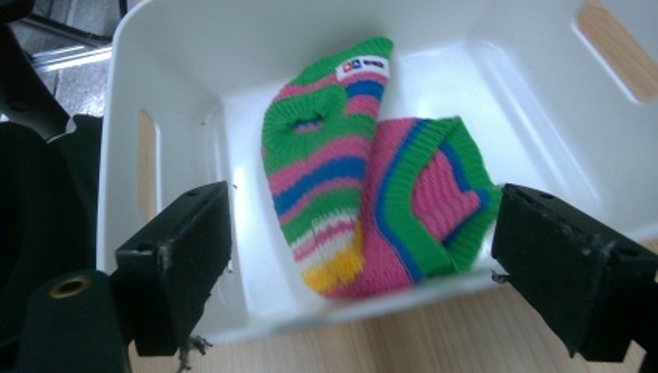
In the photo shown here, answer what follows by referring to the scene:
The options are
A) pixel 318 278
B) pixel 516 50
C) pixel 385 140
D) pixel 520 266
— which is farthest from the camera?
pixel 516 50

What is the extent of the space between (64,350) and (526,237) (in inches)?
3.65

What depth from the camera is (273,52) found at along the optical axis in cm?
24.9

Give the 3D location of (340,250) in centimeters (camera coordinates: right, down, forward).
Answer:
(0.6, 3.2, 16.8)

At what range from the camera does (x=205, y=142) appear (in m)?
0.257

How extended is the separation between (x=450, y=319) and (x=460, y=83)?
0.177 metres

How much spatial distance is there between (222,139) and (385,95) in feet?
0.434

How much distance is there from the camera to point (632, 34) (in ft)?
0.603

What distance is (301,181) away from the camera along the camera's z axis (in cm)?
19.4

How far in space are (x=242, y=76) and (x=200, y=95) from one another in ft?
0.114

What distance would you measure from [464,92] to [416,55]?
51 mm

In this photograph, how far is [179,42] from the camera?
0.219m

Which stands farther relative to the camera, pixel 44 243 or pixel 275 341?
pixel 44 243

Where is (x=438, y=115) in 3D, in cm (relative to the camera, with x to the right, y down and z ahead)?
(8.4, -5.3, 25.6)

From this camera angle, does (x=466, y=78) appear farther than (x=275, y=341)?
Yes

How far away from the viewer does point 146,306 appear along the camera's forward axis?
0.216ft

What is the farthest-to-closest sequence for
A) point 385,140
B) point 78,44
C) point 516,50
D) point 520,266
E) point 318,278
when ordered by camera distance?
point 78,44, point 516,50, point 385,140, point 318,278, point 520,266

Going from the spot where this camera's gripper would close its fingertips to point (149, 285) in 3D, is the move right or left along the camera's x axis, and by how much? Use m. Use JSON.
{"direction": "left", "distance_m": 0.043}

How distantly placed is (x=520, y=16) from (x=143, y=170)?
10.84 inches

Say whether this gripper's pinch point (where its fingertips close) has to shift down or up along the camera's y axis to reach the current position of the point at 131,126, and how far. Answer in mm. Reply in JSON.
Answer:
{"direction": "up", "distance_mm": 38}

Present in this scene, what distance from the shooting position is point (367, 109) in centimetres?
20.4

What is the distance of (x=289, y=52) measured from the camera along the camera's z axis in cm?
25.2

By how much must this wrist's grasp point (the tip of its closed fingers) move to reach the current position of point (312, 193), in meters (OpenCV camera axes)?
(-0.017, -0.003, 0.073)

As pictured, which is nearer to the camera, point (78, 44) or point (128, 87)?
point (128, 87)

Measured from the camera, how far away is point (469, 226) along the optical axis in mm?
197

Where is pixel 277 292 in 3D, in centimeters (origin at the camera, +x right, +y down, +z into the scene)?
(-3.2, 6.7, 21.3)

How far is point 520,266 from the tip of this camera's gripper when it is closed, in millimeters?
50
